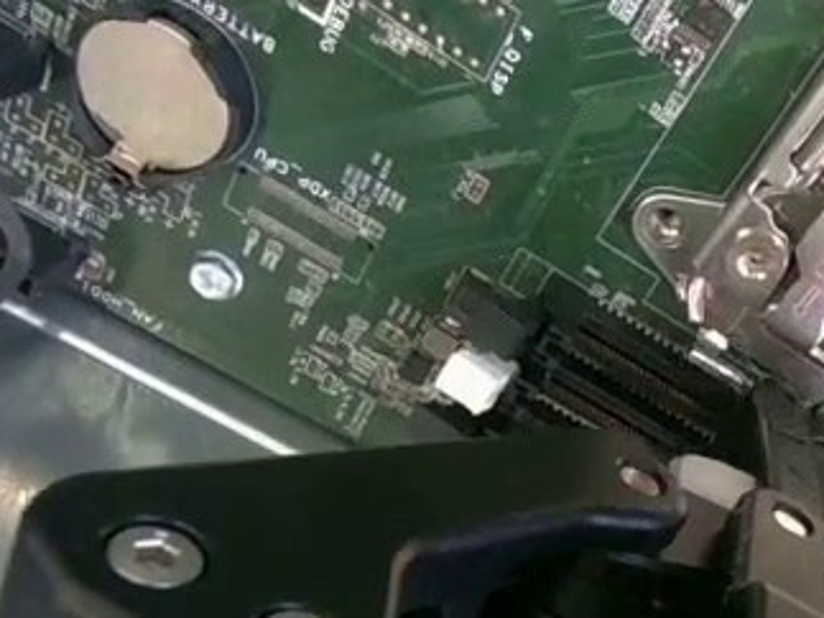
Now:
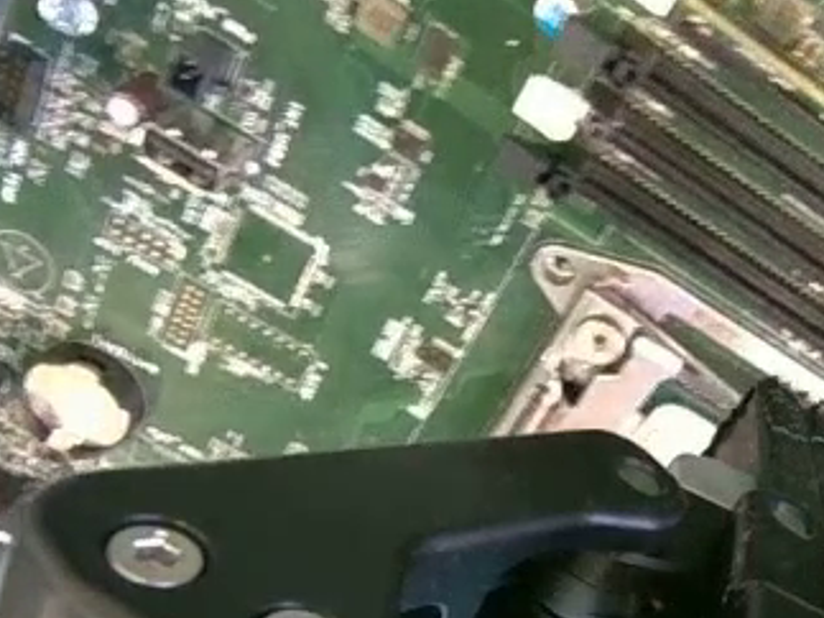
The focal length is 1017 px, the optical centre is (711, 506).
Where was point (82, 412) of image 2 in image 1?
[162, 110]
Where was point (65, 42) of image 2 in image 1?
out of view
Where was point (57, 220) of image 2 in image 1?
out of view
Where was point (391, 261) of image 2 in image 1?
out of view
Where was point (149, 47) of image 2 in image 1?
out of view
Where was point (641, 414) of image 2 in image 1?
out of view
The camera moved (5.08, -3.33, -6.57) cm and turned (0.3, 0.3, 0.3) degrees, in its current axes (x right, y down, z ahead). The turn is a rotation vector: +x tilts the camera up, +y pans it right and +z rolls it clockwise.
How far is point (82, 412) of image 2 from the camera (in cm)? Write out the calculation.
In image 1: (162, 110)
Lens distortion: too large to triangulate
Depth: about 20.0 cm
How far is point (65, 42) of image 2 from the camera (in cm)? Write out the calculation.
In image 1: out of view, so can't triangulate
Depth: about 16.5 cm
